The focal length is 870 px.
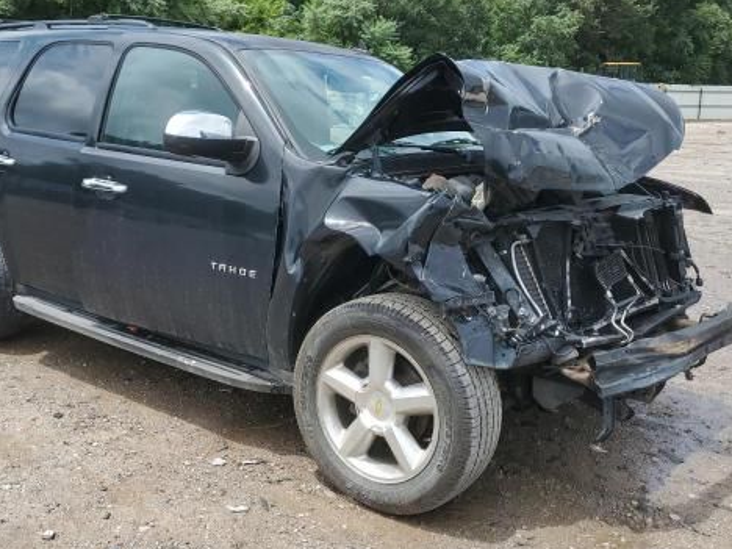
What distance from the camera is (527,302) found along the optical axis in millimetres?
3345

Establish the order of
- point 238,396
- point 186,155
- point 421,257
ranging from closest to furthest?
point 421,257 < point 186,155 < point 238,396

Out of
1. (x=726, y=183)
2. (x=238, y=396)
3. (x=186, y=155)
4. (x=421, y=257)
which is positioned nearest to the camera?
(x=421, y=257)

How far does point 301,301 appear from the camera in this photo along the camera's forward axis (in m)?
3.62

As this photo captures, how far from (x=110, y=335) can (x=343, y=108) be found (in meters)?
1.62

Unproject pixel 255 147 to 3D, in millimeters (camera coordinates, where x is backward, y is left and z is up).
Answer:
(-3688, 471, 541)

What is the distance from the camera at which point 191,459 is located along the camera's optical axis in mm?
3914

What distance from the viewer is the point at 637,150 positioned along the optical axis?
3.72 meters

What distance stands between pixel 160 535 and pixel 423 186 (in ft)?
5.45

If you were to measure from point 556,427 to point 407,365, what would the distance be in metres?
1.33

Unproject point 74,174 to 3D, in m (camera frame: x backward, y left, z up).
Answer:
(-4.35, 1.48, 0.51)

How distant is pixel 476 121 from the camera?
134 inches

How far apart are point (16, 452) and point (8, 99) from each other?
6.94 ft

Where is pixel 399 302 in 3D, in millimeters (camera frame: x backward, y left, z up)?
(-3360, -128, -108)

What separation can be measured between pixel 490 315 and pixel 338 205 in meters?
0.74

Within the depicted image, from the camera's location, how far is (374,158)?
355cm

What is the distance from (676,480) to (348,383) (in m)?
1.60

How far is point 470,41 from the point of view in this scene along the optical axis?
165ft

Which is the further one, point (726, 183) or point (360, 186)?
point (726, 183)

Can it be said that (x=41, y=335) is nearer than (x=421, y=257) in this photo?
No

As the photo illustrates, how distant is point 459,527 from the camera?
3462 mm

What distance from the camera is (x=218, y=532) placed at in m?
3.32
